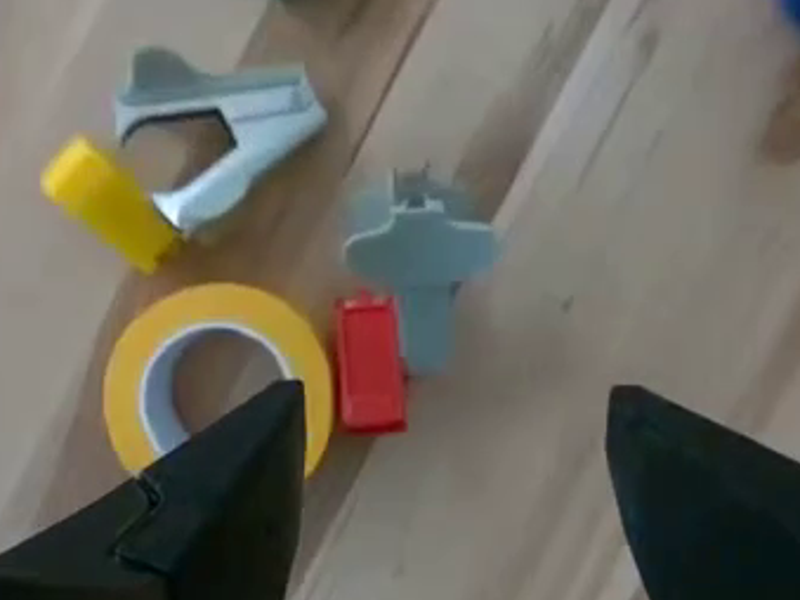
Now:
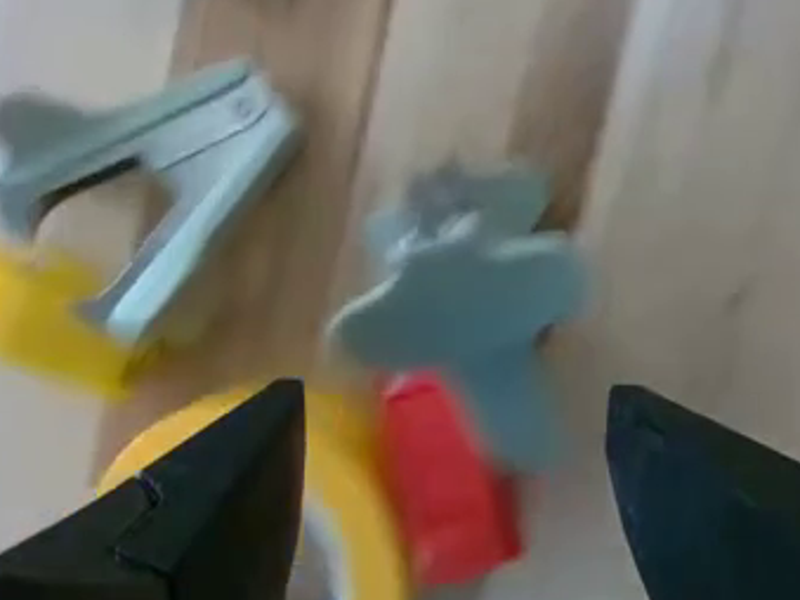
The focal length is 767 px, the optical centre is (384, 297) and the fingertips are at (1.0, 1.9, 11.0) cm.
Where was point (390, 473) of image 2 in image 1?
[336, 356]
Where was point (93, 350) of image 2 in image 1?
[149, 231]
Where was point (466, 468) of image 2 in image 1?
[389, 366]
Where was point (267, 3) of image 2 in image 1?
[322, 36]
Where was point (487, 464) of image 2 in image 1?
[402, 362]
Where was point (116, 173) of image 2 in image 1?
[201, 116]
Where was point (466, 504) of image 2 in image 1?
[383, 385]
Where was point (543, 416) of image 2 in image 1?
[445, 339]
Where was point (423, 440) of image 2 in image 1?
[362, 343]
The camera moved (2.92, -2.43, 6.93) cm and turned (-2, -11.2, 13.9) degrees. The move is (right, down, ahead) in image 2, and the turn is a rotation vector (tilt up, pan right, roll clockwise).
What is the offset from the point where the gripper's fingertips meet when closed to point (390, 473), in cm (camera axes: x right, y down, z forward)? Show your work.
Same point in image 1: (336, 356)
Lens distortion: small
Corrected for the turn = (336, 356) rotated by (2, 11.2, -13.9) degrees = (498, 321)
Disparity in y = 321 - 473 = -152 px
Pixels from centre = 321 - 297 = 24 px
Depth = (focal length * move down - pixels from centre * move ahead) / disparity = (767 * (-2.43) - 24 * 6.93) / (-152) = (-1863.81 - 166.32) / (-152) = -2030.13 / (-152) = 13.4 cm
Right of the camera = (x - centre x) * depth / focal length = (390 - 384) * 13.4 / 767 = 0.1 cm
Down from the camera = (y - centre y) * depth / focal length = (473 - 297) * 13.4 / 767 = 3.1 cm
From the fingertips = (right, down, depth) - fingertips = (0.1, 3.1, 13.4) - (1.0, 1.9, 11.0) = (-0.9, 1.2, 2.4) cm
Would the fingertips close on that exact spot? no
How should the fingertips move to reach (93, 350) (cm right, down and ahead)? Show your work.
Same point in image 1: (149, 231)
Lens distortion: small
Corrected for the turn = (149, 231) rotated by (2, 11.2, -13.9) degrees = (292, 246)
Disparity in x = 292 - 93 = 199 px
Pixels from centre = 292 - 384 = -92 px
Depth = (focal length * move right - pixels from centre * move ahead) / disparity = (767 * 2.92 - (-92) * 6.93) / 199 = (2239.64 - (-637.56)) / 199 = 2877.2 / 199 = 14.5 cm
Right of the camera = (x - centre x) * depth / focal length = (93 - 384) * 14.5 / 767 = -5.5 cm
Down from the camera = (y - centre y) * depth / focal length = (350 - 297) * 14.5 / 767 = 1.0 cm
From the fingertips = (right, down, depth) - fingertips = (-5.5, 1.0, 14.5) - (1.0, 1.9, 11.0) = (-6.5, -0.9, 3.5) cm
Would the fingertips close on that exact spot? no
